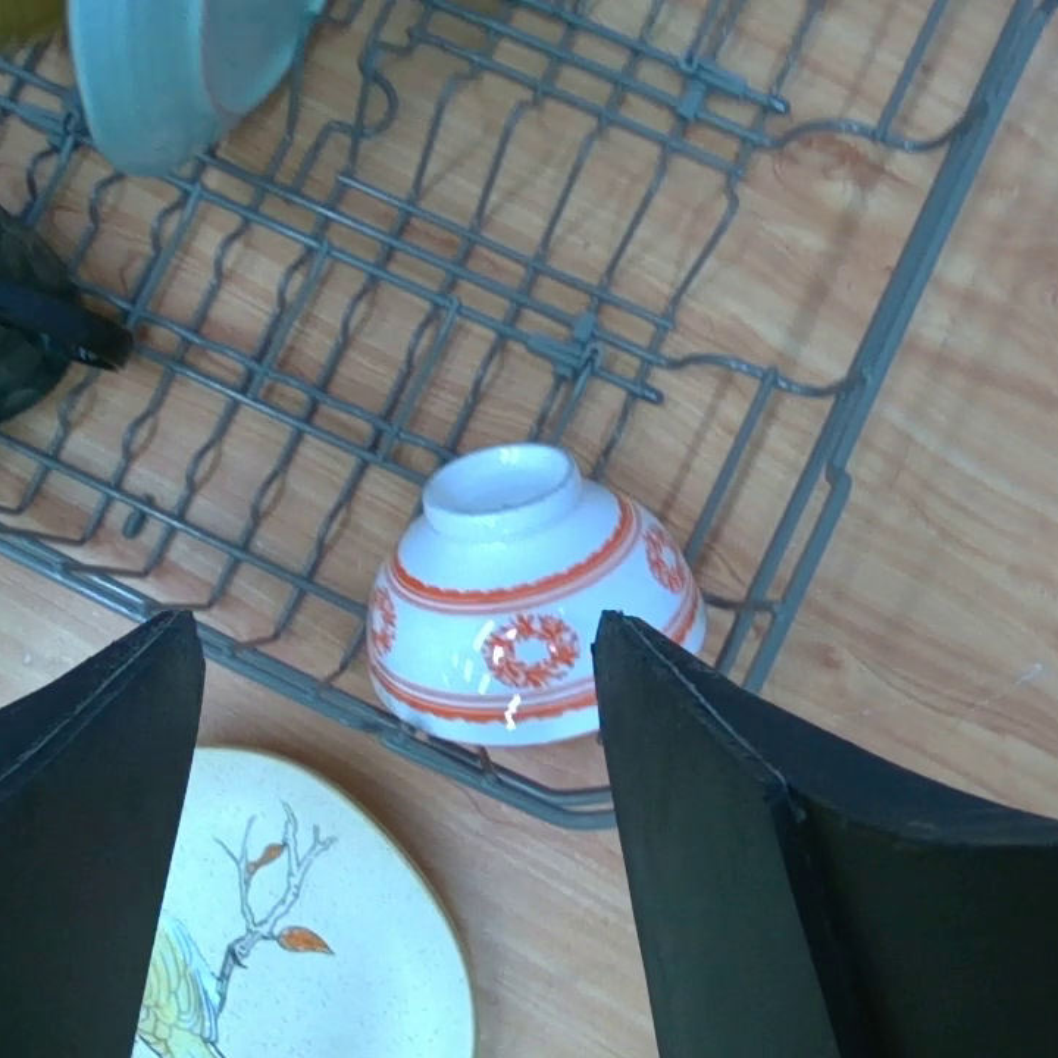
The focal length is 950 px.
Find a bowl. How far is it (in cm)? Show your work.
Location: (507, 591)
Edges: (444, 739), (614, 493)
Size in the image = sqrt((614 - 444)**2 + (739 - 493)**2) = 299 px
Real size ~ 9.2 cm
Distance from the camera = focal length * real size / size in the image = 950 * 9.2 / 299 = 29.2 cm
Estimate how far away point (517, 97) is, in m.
0.397
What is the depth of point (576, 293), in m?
0.390
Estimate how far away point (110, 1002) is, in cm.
10.5
